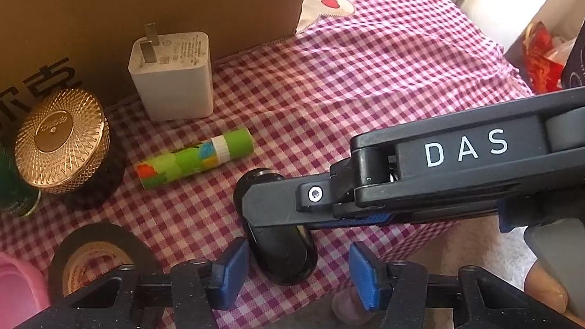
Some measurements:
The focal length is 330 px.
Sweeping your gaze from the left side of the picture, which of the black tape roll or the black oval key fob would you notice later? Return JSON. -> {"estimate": "the black oval key fob"}
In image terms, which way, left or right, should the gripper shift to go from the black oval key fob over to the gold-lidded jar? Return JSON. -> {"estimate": "left"}
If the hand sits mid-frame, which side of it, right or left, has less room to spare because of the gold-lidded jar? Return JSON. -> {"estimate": "left"}
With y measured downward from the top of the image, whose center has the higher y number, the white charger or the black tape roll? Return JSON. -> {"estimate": "the black tape roll"}
